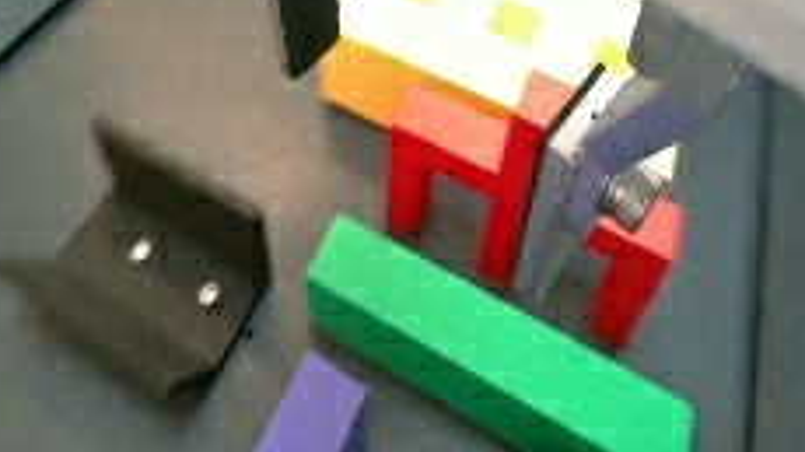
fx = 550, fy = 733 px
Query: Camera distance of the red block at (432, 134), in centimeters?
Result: 30.0 cm
